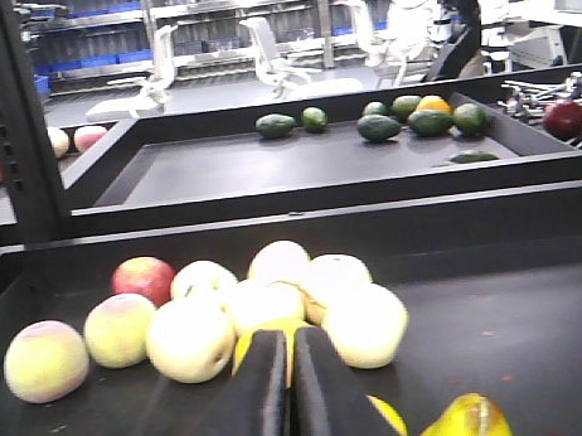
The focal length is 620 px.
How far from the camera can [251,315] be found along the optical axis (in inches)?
24.72

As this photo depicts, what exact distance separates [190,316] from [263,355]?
51.3cm

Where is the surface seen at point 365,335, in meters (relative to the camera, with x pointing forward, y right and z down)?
(0.574, 0.069, 0.108)

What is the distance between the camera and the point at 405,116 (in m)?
1.494

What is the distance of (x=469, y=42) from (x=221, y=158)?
4.774ft

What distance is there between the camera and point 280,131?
1.516 metres

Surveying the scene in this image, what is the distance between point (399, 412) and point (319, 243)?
32.4cm

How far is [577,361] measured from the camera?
1.902 feet

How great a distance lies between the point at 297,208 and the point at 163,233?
209mm

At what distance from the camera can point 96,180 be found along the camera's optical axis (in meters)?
1.191

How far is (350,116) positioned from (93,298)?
94.2 centimetres

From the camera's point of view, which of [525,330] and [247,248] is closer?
[525,330]

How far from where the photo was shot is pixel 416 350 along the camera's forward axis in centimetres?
62.6

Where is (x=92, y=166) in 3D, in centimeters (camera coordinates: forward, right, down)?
(118.3, -37.6, -9.7)

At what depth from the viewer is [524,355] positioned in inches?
23.53

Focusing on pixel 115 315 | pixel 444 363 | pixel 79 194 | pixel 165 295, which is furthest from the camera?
pixel 79 194

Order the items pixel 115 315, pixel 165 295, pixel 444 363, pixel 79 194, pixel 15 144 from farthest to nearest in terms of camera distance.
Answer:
pixel 79 194
pixel 15 144
pixel 165 295
pixel 115 315
pixel 444 363

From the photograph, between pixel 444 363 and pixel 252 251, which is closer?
pixel 444 363

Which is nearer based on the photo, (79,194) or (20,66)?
(20,66)

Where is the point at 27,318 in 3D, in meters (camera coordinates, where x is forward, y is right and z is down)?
(0.800, -0.337, 0.128)

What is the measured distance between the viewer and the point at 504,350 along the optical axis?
23.94 inches

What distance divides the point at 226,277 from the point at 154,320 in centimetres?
11.8

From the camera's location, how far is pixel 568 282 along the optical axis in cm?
71.9
